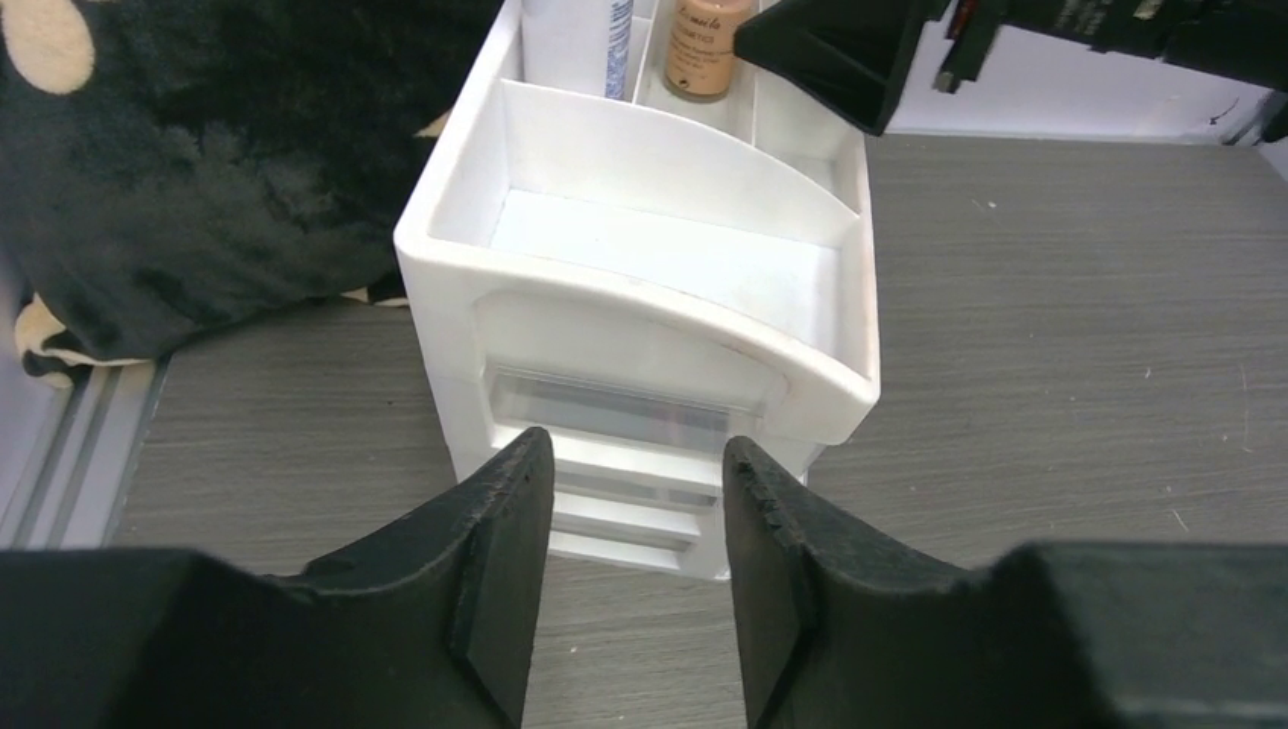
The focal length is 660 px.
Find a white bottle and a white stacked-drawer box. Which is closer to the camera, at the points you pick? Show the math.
White bottle: pixel (574, 29), depth: about 24.6 cm
White stacked-drawer box: pixel (632, 236), depth: about 28.7 cm
Comparison: 24.6 < 28.7
Closer: white bottle
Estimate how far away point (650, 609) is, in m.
0.403
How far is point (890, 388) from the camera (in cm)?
51.5
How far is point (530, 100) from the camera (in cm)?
25.5
